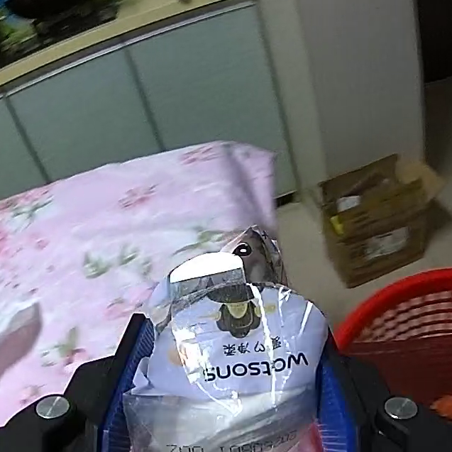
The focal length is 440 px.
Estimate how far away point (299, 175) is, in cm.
139.5
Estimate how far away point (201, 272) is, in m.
0.117
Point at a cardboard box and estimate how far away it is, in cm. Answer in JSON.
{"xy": [381, 219], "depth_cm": 105.1}
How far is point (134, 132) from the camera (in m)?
1.220
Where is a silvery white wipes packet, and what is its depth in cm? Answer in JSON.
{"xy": [231, 379], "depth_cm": 9.2}
